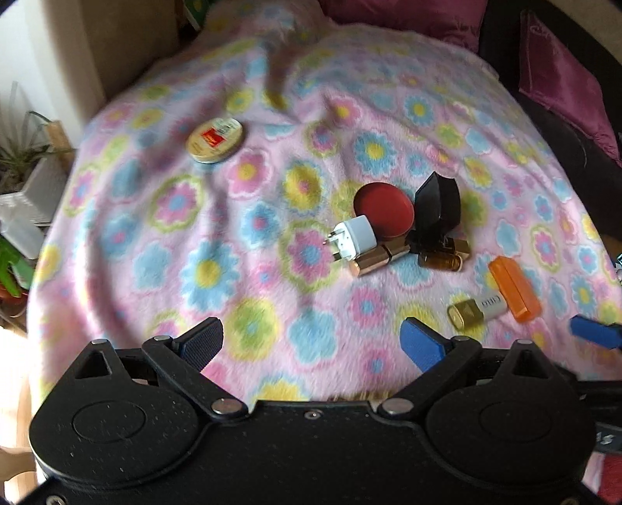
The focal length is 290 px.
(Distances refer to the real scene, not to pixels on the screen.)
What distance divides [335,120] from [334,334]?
0.283 m

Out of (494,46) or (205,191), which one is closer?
(205,191)

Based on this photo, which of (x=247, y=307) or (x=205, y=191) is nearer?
(x=247, y=307)

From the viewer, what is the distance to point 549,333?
26.8 cm

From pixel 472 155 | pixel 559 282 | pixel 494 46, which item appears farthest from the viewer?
pixel 494 46

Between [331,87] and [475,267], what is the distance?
334 mm

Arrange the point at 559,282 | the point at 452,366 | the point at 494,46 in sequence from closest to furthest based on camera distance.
the point at 452,366 → the point at 559,282 → the point at 494,46

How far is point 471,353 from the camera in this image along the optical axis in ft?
0.270

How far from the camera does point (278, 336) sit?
251mm

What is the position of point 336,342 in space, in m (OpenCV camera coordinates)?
(0.021, 0.078, 0.249)

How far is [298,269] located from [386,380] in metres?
0.135

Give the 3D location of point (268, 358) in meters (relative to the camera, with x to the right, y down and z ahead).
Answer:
(-0.039, 0.091, 0.240)

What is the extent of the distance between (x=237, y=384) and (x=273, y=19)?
73.7 cm

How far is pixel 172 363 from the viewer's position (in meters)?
0.076

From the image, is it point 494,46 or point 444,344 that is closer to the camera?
point 444,344

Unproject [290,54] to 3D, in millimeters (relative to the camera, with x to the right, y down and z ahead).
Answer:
(-47, -402, 496)

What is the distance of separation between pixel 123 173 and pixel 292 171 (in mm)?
210

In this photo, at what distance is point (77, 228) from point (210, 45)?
50.2 centimetres

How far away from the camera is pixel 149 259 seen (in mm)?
270

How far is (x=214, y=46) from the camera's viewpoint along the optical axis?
0.502 metres

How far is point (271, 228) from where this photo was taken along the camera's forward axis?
0.303 meters

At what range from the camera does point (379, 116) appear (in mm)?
386

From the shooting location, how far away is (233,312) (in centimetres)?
25.6
